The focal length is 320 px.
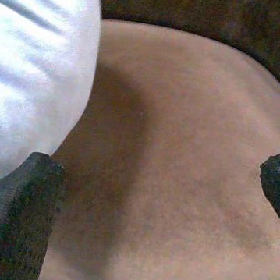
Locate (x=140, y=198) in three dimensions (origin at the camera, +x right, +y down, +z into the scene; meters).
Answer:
(0.001, 0.070, 0.372)

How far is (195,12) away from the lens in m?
0.602

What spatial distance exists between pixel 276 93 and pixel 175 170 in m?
0.249

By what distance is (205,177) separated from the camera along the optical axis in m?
0.392

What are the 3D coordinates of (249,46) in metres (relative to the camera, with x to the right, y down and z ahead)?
(0.205, -0.175, 0.595)

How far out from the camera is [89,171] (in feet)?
1.253

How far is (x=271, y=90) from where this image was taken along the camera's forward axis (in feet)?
1.707

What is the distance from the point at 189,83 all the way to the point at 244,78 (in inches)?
4.11

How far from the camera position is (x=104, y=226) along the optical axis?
353 millimetres

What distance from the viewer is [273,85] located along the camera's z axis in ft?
1.748

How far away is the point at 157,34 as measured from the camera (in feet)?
1.991

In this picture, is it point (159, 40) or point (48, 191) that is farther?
point (159, 40)

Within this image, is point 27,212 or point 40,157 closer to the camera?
point 27,212

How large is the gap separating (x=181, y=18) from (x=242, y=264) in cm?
46.1

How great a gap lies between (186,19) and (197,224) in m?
0.418

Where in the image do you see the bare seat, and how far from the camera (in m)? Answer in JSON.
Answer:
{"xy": [181, 172], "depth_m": 0.393}

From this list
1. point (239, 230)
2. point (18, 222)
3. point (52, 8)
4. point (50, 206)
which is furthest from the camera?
point (239, 230)

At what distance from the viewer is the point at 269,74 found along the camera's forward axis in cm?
55.6
